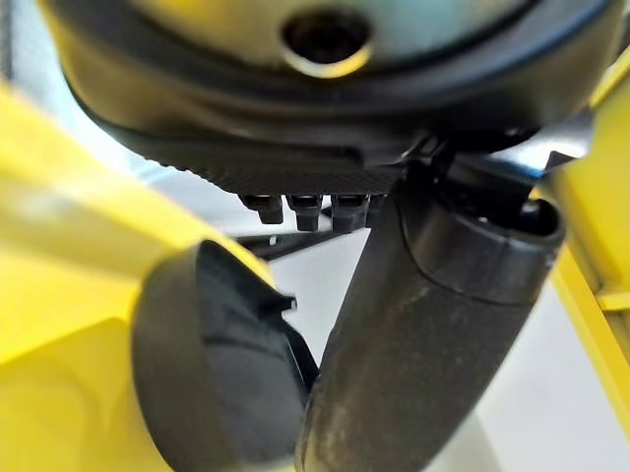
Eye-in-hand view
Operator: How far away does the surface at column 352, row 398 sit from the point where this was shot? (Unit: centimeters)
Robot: Estimated at 7.8 cm.
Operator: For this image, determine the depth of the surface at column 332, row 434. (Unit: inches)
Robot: It's about 3.3 in away.
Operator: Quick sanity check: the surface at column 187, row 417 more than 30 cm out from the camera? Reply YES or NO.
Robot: NO
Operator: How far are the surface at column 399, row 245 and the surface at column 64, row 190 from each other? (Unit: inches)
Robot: approx 6.4 in
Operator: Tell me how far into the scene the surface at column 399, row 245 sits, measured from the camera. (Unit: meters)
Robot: About 0.062 m from the camera.
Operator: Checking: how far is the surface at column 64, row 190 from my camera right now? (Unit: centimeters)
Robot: Roughly 14.0 cm from the viewpoint.
